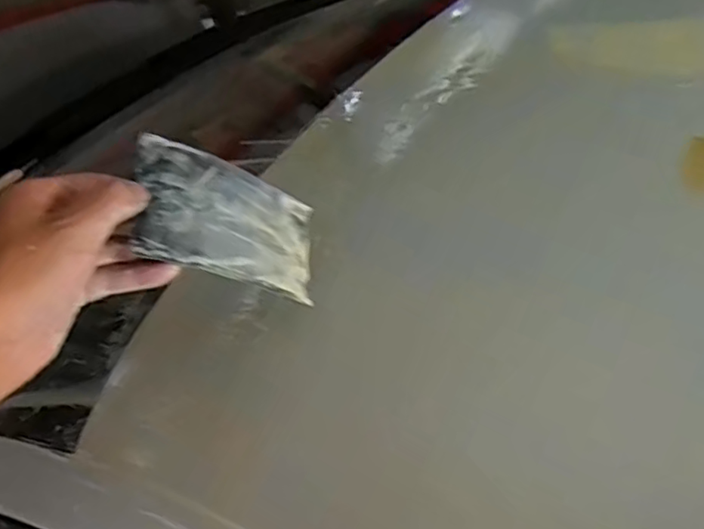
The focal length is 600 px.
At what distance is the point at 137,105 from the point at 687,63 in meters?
1.09

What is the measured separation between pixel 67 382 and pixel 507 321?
0.41 metres

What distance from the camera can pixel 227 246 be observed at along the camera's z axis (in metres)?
0.36

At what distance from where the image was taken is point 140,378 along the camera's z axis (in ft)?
1.77

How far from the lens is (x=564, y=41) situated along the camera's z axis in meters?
0.59

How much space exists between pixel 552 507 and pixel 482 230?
27.0 cm

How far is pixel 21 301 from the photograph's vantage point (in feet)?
0.87

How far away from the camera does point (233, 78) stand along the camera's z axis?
139.4cm

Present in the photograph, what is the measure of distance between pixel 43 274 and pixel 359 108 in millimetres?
399

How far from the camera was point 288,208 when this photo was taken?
0.42 meters

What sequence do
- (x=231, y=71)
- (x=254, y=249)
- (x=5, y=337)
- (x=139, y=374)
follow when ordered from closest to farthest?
(x=5, y=337), (x=254, y=249), (x=139, y=374), (x=231, y=71)

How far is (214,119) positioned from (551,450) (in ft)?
3.56

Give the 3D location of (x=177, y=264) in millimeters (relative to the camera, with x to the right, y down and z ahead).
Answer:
(-97, 0, 332)

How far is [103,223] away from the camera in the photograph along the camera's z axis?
0.950ft

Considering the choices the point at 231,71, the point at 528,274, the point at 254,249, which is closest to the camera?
the point at 254,249

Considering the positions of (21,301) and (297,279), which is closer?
(21,301)

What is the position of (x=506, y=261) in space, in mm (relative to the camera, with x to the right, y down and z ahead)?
(155, -3, 597)

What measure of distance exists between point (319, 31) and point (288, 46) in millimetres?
85

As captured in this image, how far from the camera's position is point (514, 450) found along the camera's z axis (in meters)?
0.57

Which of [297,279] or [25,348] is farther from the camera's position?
[297,279]

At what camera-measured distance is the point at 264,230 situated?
0.39 m

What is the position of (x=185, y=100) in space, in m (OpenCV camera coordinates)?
(-0.376, -0.369, 1.344)

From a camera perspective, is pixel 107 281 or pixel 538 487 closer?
pixel 107 281
